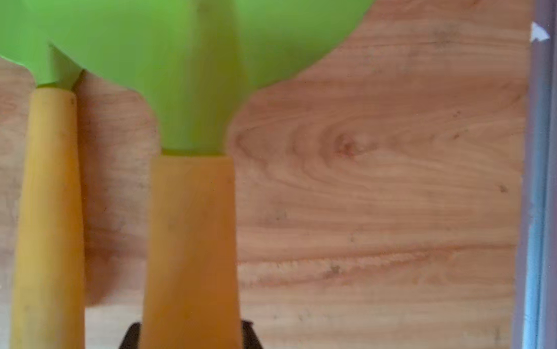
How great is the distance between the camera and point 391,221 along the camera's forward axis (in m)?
0.17

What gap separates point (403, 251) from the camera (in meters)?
0.17

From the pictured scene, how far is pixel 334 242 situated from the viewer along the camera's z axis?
16.4 cm

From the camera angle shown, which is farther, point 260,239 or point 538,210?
point 538,210

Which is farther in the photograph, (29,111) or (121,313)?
(121,313)

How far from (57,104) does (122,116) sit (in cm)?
2.6

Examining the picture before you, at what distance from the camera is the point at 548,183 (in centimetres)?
23.7

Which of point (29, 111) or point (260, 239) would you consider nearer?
point (29, 111)

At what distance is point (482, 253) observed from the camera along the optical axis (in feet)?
0.61

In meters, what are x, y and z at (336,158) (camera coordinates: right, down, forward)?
(0.023, -0.007, 0.160)

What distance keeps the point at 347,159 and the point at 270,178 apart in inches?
1.37

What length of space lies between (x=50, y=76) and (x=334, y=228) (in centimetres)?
13.3

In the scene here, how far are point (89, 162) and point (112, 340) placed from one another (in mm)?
73

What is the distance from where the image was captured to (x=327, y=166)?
15.9 centimetres

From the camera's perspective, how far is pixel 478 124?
0.18 metres

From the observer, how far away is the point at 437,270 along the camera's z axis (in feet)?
0.59

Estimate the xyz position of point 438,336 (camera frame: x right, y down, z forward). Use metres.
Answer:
(0.069, 0.067, 0.185)

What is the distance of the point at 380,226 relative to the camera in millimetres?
170

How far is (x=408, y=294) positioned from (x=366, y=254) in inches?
1.06

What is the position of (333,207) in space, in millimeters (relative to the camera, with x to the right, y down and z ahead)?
(22, 13, 162)

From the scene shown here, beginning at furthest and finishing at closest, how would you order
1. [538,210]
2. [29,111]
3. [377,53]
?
[538,210], [377,53], [29,111]

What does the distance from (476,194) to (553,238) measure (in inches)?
3.57

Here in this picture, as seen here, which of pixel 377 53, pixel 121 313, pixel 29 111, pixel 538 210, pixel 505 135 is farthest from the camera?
pixel 538 210
